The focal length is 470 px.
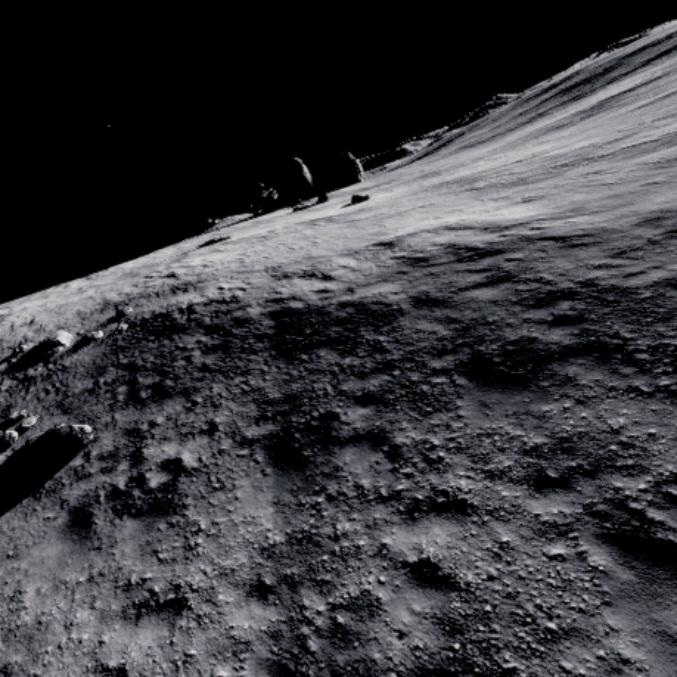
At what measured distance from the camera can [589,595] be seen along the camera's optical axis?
4.83 meters

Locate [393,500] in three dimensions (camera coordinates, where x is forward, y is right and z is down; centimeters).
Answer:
(695, 79, 238)

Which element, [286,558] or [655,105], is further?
[655,105]

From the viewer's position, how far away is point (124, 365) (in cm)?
1521

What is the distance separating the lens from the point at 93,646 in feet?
21.1

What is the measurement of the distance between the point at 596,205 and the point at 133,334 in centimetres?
1633

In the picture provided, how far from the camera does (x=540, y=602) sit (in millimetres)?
4935

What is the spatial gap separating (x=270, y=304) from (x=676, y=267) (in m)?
11.3

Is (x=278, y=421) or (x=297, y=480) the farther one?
(x=278, y=421)

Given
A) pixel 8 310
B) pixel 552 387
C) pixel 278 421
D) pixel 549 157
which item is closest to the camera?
pixel 552 387

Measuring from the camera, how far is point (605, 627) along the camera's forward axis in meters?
4.52

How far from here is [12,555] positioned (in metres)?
8.71

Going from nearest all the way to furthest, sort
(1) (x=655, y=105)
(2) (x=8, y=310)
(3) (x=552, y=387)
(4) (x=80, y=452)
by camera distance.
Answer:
(3) (x=552, y=387) → (4) (x=80, y=452) → (1) (x=655, y=105) → (2) (x=8, y=310)

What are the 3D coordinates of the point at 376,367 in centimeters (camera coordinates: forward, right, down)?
(1040, 83, 64)

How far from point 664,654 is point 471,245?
41.0 feet

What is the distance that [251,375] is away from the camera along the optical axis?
12.2 m

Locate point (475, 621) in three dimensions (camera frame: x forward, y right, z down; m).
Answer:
(5.01, 1.44, 2.98)

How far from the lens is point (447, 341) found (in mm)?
10397

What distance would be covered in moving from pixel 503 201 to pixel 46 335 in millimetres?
20391

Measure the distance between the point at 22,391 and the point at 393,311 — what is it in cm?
1261

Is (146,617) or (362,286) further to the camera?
(362,286)

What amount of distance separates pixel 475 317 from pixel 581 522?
19.2 ft

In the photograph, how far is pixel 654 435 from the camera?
620 cm
